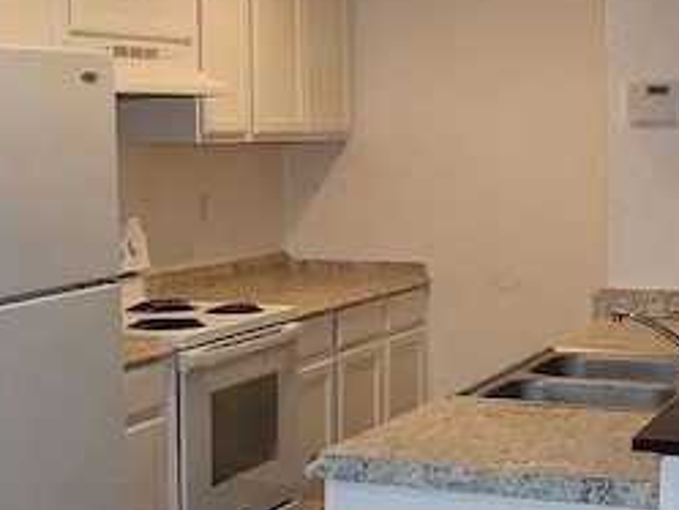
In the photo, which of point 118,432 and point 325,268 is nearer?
point 118,432

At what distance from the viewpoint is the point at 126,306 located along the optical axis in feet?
15.5

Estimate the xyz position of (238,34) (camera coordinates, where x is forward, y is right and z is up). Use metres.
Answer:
(4.97, -0.33, 0.73)

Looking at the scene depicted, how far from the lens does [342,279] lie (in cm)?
569

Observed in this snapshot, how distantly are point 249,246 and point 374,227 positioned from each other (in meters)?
0.51

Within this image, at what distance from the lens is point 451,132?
579 cm

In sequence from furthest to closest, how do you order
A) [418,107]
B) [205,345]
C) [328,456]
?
[418,107] > [205,345] > [328,456]

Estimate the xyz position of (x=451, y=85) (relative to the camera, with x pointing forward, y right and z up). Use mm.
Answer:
(5779, 416, 640)

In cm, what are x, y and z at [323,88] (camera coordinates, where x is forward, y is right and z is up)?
(562, -6, 62)

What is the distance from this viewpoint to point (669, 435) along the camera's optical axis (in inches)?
89.0

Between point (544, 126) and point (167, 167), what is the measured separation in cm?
143

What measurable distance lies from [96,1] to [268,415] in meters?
1.34

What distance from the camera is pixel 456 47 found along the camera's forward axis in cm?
576

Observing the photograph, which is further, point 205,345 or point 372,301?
point 372,301

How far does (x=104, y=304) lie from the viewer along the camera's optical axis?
3.49 m

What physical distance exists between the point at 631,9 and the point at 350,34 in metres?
1.56

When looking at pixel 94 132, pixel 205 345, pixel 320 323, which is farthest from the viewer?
pixel 320 323

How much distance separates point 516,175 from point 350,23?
2.87ft

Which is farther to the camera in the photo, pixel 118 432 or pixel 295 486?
pixel 295 486

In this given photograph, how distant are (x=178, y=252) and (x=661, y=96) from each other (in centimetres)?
174

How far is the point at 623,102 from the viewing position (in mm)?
4559

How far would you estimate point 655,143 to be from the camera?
179 inches

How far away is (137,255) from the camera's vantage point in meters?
4.85
